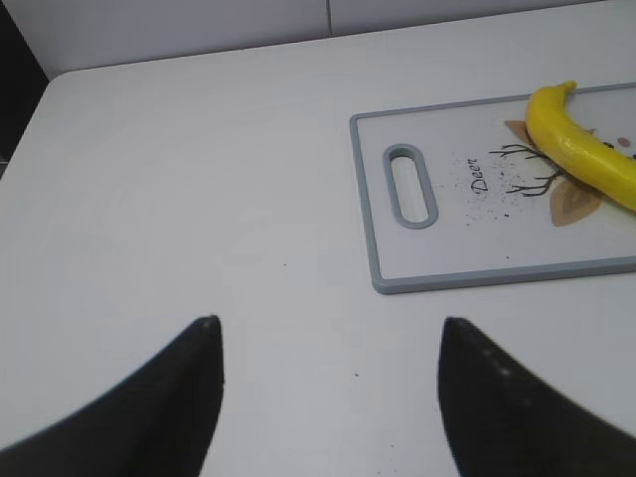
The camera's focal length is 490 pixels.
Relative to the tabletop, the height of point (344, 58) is 0.0in.
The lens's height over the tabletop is 13.7in.
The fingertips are 9.3in off the tabletop.
